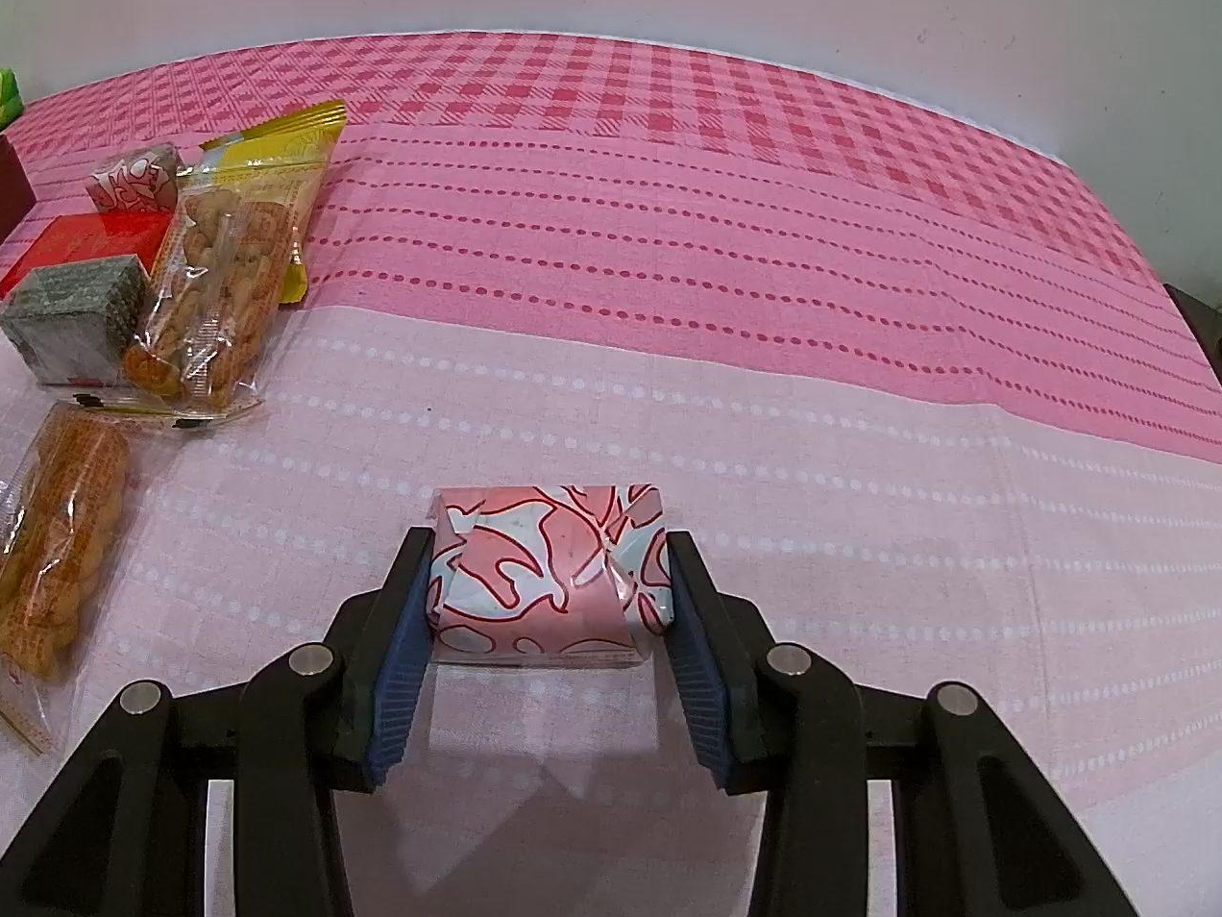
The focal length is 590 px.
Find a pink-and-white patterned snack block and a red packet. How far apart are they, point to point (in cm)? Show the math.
Pink-and-white patterned snack block: at (543, 575), depth ≈ 10.0 cm
Red packet: at (79, 236), depth ≈ 19.1 cm
Offset across the image ≈ 22.6 cm
Depth offset = 19.1 - 10.0 = 9.1 cm
Straight-line distance = √(offset across the image² + depth offset²) = √(22.6² + 9.1²) = 24.4 cm
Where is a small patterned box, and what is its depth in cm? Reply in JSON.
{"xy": [68, 319], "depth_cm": 13.1}
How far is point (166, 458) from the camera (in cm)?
13.8
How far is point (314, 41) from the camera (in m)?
0.37
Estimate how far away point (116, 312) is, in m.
0.14
